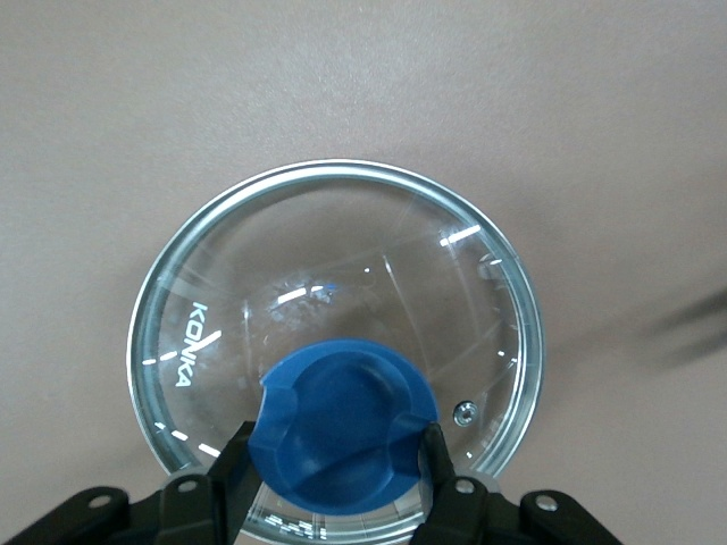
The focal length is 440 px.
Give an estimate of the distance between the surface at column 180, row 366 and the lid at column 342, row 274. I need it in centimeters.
7.7
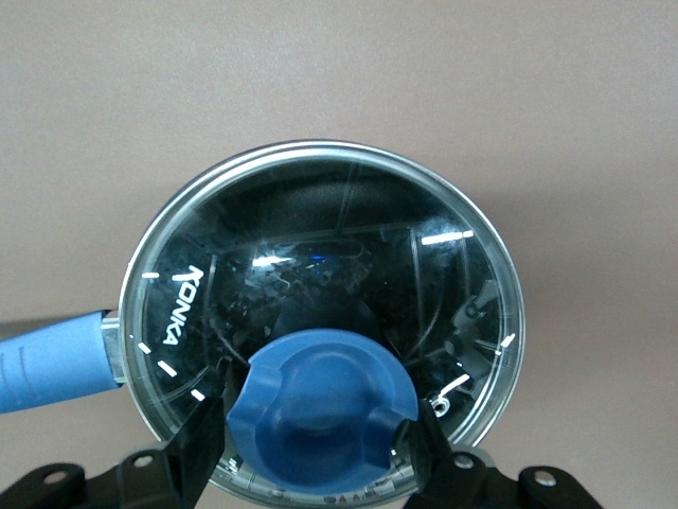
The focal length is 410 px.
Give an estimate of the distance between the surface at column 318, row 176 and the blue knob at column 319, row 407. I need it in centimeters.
8.3
